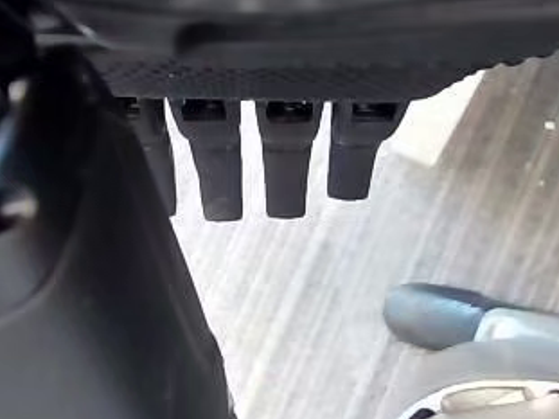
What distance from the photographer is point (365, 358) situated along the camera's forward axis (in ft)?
2.054

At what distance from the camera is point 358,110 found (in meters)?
0.122

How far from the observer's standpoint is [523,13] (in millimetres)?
59

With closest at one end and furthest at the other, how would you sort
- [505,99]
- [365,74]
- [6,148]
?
[6,148], [365,74], [505,99]

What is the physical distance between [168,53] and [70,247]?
0.083 ft

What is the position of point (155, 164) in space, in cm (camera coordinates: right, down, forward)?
(-3.3, -1.2, 14.5)

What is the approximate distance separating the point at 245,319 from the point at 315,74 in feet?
1.965

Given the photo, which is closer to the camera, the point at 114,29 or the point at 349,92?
the point at 114,29

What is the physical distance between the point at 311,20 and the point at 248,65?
14 mm

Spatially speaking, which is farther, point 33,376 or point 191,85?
point 191,85

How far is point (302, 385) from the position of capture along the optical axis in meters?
0.641

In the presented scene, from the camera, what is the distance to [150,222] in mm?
72

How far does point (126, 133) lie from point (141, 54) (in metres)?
0.010

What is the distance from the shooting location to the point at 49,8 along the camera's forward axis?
0.181ft

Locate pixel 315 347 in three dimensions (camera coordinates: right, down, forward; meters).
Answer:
(0.041, 0.157, 0.639)

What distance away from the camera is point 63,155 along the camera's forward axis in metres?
0.057

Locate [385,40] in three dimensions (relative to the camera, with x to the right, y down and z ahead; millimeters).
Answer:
(13, -20, 64)

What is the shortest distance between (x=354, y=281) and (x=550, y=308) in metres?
0.207

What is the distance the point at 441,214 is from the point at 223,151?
51.0 cm

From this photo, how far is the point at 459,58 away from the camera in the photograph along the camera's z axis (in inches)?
2.68

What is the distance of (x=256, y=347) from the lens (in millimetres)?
654

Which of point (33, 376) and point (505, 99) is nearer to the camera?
point (33, 376)

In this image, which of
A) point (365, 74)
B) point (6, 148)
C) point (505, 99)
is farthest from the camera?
point (505, 99)
